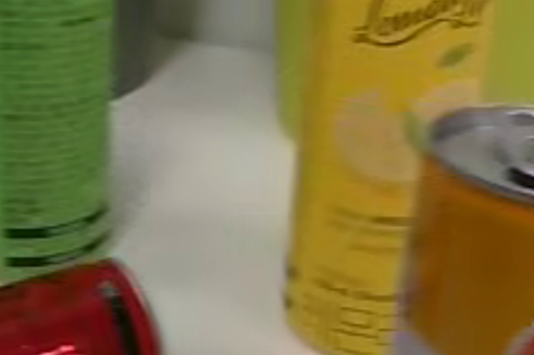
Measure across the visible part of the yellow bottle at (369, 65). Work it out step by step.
Actual size ≈ 5.8 cm
Edges: (308, 58), (480, 78)
Size in the image = √((480 - 308)² + (78 - 58)²) = 173 px
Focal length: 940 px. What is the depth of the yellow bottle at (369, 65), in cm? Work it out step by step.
Distance from the camera = focal length × actual size / size in the image = 940 × 5.8 / 173 = 31.5 cm
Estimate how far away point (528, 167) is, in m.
0.200
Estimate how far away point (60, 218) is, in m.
0.370
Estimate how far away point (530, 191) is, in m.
0.186
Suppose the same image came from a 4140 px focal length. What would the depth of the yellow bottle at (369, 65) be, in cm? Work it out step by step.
Distance from the camera = focal length × actual size / size in the image = 4140 × 5.8 / 173 = 138.8 cm
